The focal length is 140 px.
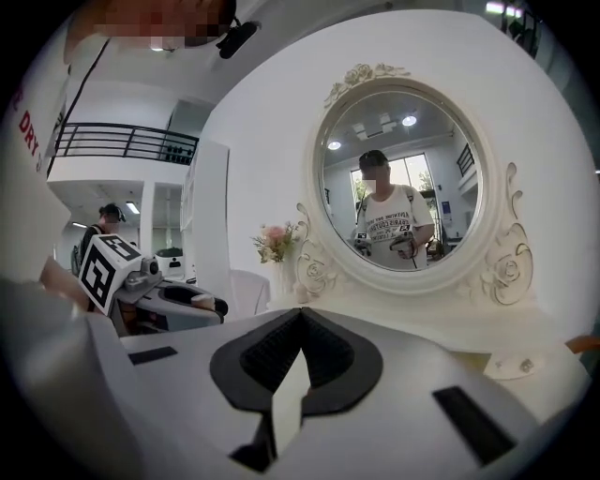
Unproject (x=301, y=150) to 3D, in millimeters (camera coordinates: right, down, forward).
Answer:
(-1, -331, 486)

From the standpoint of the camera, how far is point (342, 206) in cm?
41.6

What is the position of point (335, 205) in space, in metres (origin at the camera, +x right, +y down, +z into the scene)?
(0.104, -0.100, 0.429)

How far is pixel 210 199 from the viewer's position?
0.936 metres

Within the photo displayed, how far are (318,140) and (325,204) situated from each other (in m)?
0.231

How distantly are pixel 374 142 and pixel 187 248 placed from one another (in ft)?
5.766

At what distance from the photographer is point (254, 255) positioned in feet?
2.436

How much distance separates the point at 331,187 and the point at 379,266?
277 millimetres

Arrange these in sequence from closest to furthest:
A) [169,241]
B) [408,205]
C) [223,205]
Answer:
[408,205], [223,205], [169,241]

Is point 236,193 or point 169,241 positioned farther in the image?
point 169,241

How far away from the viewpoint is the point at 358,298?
361 millimetres

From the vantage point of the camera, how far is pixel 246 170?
31.73 inches

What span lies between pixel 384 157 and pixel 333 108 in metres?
0.258

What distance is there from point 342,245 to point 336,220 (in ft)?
0.266

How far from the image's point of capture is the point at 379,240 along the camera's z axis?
354 millimetres

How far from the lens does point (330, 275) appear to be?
1.371 feet

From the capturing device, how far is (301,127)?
0.484m

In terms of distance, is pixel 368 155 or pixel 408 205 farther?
pixel 368 155

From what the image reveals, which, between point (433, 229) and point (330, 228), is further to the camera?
point (330, 228)

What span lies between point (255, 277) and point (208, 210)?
630 millimetres

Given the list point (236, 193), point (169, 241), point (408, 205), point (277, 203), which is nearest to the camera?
point (408, 205)

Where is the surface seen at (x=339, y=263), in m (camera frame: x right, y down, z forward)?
(0.107, 0.073, 0.387)

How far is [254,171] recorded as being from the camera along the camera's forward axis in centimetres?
72.9
